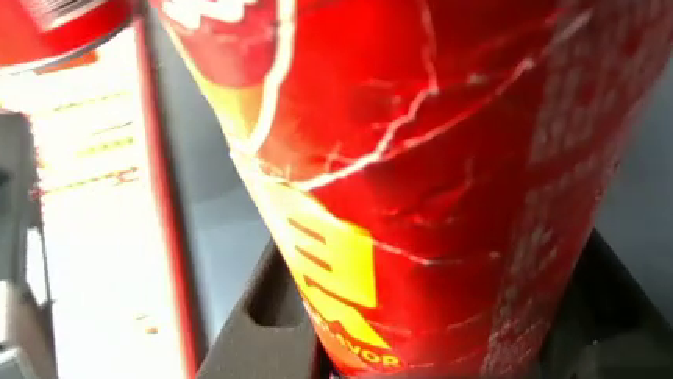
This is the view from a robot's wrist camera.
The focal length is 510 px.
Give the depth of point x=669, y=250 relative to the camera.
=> 22.2 centimeters
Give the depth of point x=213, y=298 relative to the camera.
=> 25.4 centimeters
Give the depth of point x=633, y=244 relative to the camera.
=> 22.7 centimeters
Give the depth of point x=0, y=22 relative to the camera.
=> 17.6 centimeters
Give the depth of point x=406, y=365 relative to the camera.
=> 7.5 centimeters
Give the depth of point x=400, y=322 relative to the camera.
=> 6.6 centimeters
